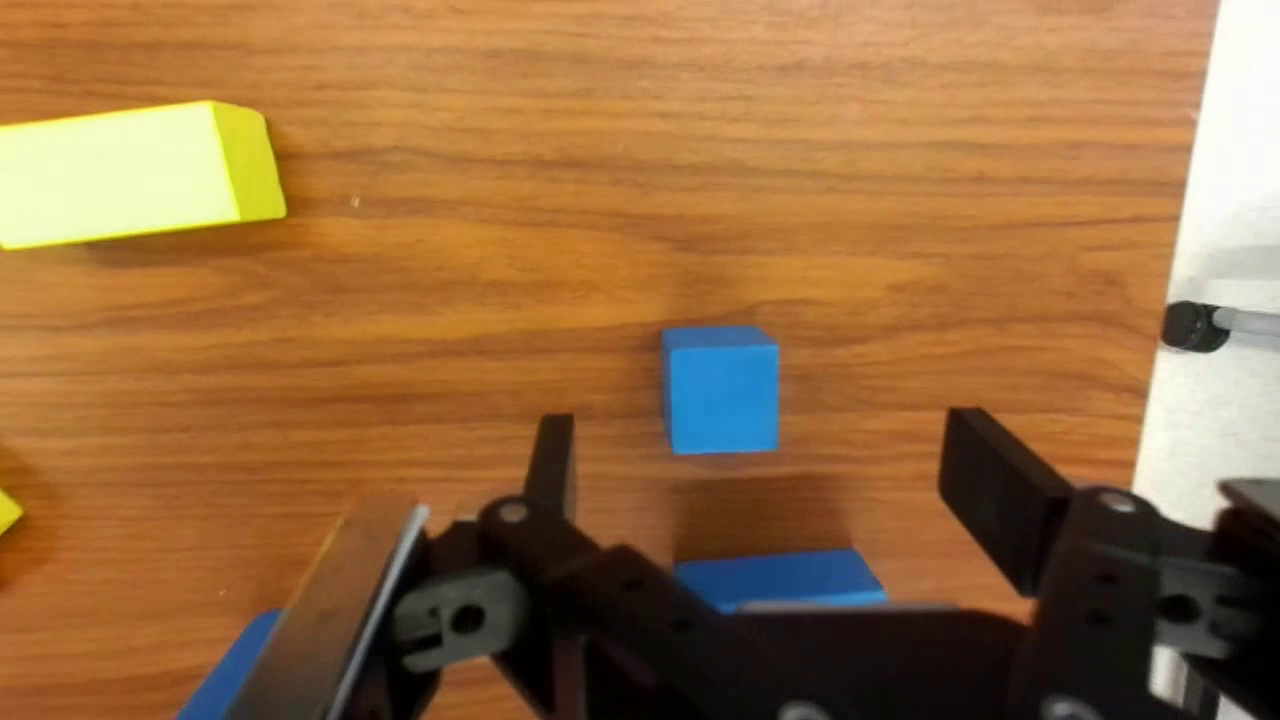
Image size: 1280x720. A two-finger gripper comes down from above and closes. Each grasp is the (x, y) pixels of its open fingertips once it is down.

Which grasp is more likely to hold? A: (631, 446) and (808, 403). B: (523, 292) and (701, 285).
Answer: A

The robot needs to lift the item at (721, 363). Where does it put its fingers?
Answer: [[628, 380], [799, 372]]

